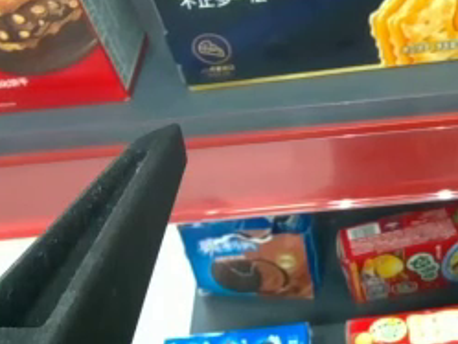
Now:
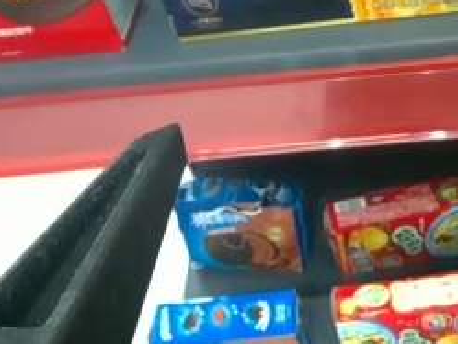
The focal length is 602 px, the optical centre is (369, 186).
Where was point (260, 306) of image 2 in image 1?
[271, 342]
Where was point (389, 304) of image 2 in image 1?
[406, 339]
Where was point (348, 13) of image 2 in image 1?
[374, 59]
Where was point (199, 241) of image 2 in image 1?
[206, 268]
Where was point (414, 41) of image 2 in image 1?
[448, 91]
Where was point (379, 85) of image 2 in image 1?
[410, 140]
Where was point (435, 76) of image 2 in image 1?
out of view
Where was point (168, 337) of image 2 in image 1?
out of view
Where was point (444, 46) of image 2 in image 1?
out of view
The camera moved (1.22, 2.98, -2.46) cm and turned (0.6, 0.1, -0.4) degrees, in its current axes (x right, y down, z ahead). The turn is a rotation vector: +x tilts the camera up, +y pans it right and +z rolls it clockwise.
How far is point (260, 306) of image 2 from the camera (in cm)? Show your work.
Match in image 1: (271, 342)
Lens distortion: small
Without the rotation = (271, 342) rotated by (-0.6, -0.1, 0.4) degrees = (269, 348)
Shift in y = 348 - 306 = 42 px
Pixels from centre = 348 - 186 = 162 px
Depth = (focal length × move down - pixels from centre × move ahead) / shift = (602 × 2.98 - 162 × (-2.46)) / 42 = (1793.96 - (-398.52)) / 42 = 2192.48 / 42 = 52.2 cm
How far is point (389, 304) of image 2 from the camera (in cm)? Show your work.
Match in image 1: (406, 339)
Lens distortion: small
Without the rotation = (406, 339) rotated by (-0.6, -0.1, 0.4) degrees = (404, 346)
Shift in y = 346 - 304 = 42 px
Pixels from centre = 346 - 186 = 160 px
Depth = (focal length × move down - pixels from centre × move ahead) / shift = (602 × 2.98 - 160 × (-2.46)) / 42 = (1793.96 - (-393.6)) / 42 = 2187.56 / 42 = 52.1 cm
